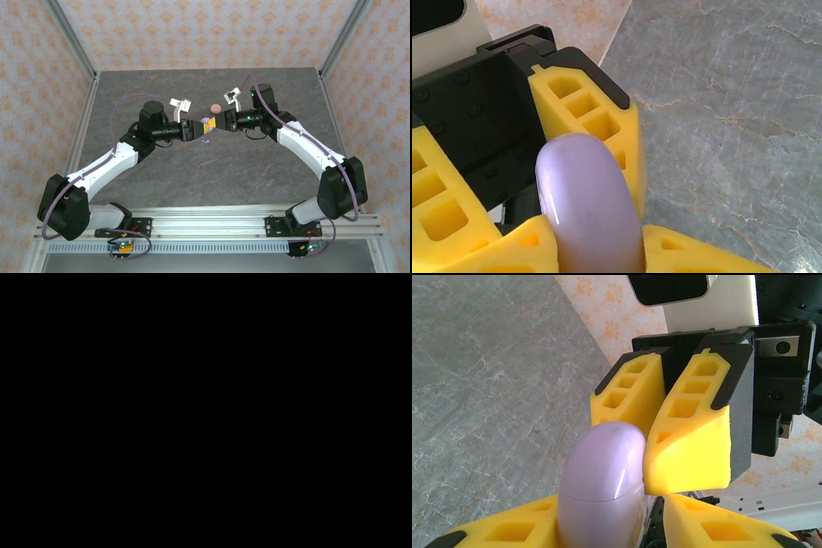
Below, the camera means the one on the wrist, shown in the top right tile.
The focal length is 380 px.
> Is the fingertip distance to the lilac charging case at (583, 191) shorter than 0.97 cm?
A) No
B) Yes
A
